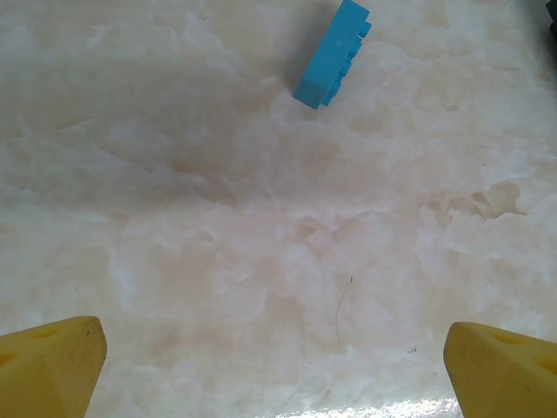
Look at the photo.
Question: up or down in the cam view to aim at the longer light blue lego at (327, 69)
Answer: Up.

Question: Tell me how much farther the gripper must advance to line up with the longer light blue lego at (327, 69).
Answer: About 16 centimetres.

Question: Is the longer light blue lego at (327, 69) located on the left relative to the gripper in this image? Return a boolean.
Answer: False

